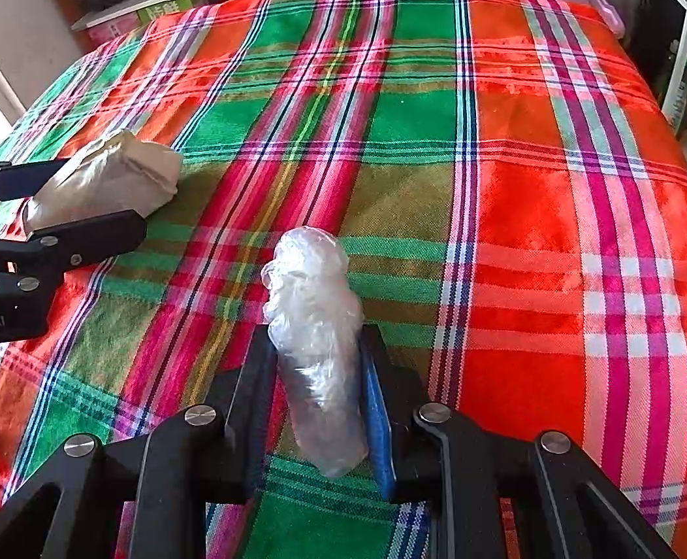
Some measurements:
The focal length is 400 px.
How far is the spot at pixel (341,81) from where the picture was taken?
(A) 5.8 centimetres (B) 3.0 centimetres (C) 11.1 centimetres (D) 21.1 centimetres
Answer: D
Find the distance between the spot at pixel (610,448) and the camera.
(A) 17.1 centimetres (B) 54.5 centimetres (C) 9.5 centimetres (D) 30.5 centimetres
Answer: C
Give an estimate of the distance between the spot at pixel (250,547) and the spot at pixel (263,236).
(A) 25.0 centimetres (B) 11.7 centimetres (C) 5.5 centimetres
Answer: B
